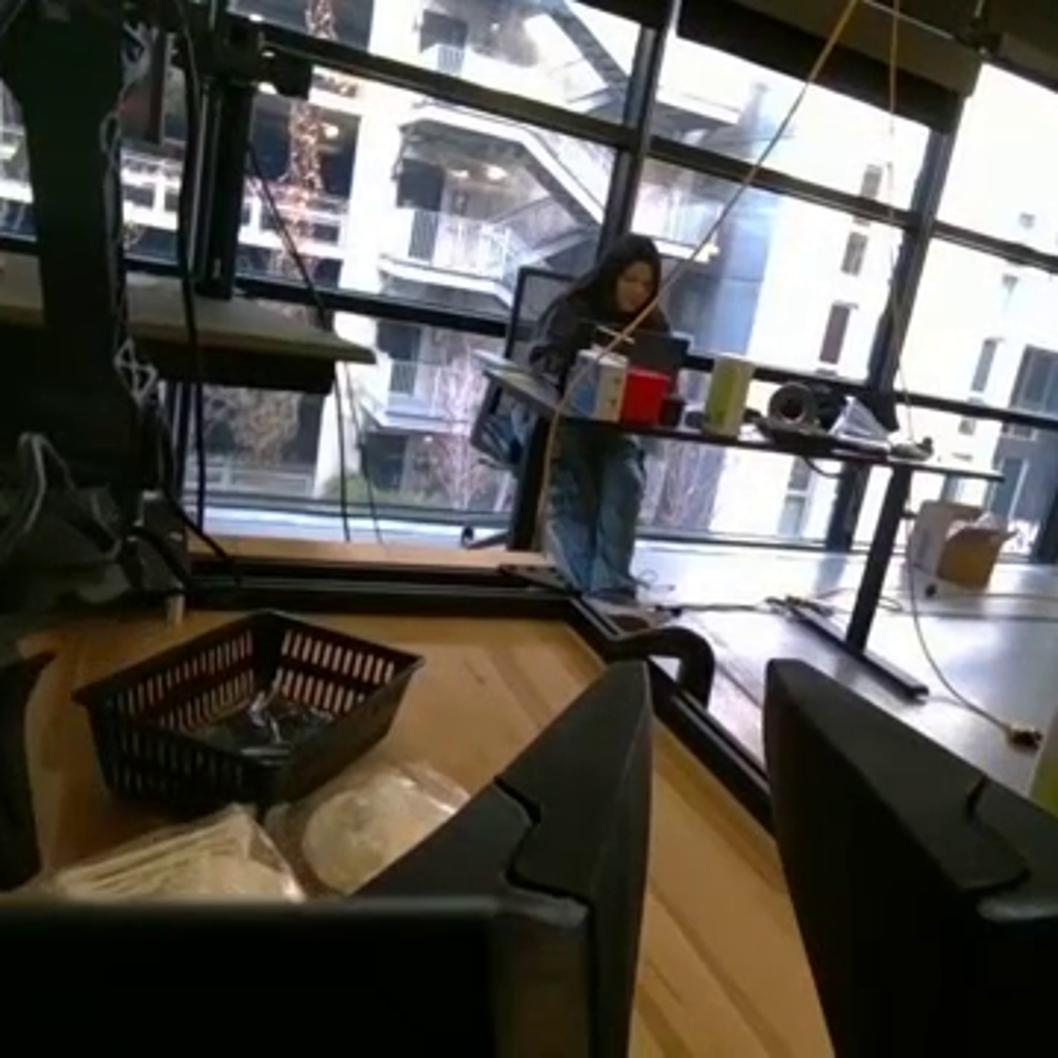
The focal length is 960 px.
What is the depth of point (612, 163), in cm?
356.2
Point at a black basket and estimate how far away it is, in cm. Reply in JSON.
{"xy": [333, 674], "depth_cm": 57.1}
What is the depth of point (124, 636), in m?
0.624
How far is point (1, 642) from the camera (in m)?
0.324
